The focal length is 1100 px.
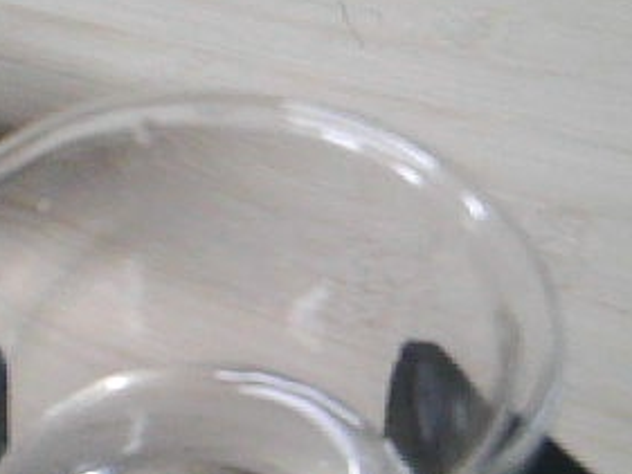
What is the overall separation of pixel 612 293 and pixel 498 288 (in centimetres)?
1.9

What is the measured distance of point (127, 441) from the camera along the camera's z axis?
0.142 m

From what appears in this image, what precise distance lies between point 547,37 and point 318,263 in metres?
0.091

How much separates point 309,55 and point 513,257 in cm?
7.2

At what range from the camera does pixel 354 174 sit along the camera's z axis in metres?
0.179

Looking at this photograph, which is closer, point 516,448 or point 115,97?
point 516,448

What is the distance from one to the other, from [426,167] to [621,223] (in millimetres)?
31

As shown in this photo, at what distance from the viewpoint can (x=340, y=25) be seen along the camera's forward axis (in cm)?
23.0

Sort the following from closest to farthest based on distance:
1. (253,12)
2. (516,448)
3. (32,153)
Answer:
(516,448), (32,153), (253,12)

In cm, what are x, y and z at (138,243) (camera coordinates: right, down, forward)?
(-2.7, 0.1, 16.5)

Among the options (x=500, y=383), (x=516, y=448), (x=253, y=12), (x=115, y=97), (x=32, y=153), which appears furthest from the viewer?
(x=253, y=12)

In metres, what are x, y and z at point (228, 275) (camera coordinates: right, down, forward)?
(-0.013, 0.006, 0.161)

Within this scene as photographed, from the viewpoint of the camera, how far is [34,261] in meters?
0.162

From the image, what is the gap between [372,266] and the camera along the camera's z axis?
0.532 ft

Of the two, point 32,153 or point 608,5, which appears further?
point 608,5

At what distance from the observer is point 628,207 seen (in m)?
0.184

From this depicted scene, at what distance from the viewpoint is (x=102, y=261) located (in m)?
0.163

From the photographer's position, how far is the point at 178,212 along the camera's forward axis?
0.559 ft

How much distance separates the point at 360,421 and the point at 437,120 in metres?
0.074

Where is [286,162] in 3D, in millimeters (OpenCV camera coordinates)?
(-5, -12, 182)

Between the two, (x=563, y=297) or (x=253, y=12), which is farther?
(x=253, y=12)

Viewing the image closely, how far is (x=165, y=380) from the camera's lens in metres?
0.149

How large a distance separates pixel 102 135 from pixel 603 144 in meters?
0.087
